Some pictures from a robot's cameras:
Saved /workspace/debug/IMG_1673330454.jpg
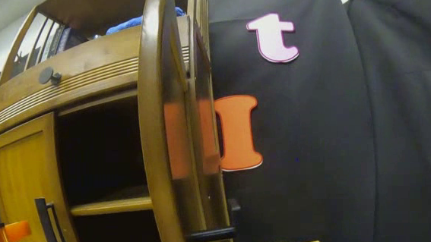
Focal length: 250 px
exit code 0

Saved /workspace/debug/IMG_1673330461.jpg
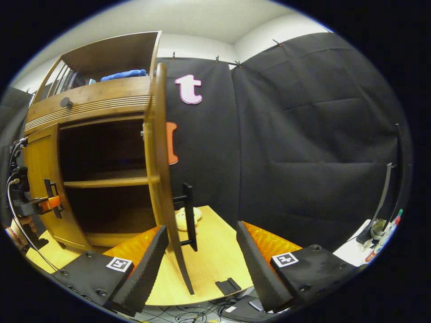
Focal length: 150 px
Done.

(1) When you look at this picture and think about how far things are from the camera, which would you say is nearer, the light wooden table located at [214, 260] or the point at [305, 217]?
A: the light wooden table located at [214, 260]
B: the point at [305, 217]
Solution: A
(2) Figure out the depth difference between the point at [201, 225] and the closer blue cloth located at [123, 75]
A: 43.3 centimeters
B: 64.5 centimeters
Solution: A
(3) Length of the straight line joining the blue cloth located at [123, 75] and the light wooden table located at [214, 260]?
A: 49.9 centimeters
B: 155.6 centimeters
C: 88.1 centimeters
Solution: C
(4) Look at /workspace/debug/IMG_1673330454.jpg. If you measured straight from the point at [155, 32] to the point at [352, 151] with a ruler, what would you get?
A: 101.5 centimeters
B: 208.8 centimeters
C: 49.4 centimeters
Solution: A
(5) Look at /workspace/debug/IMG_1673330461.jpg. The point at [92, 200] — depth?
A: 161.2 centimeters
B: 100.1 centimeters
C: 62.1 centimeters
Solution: C
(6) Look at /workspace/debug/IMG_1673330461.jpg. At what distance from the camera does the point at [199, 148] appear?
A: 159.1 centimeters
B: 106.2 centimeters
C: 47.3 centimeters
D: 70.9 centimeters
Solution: B
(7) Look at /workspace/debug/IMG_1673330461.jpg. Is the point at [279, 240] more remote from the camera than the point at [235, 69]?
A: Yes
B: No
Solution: B
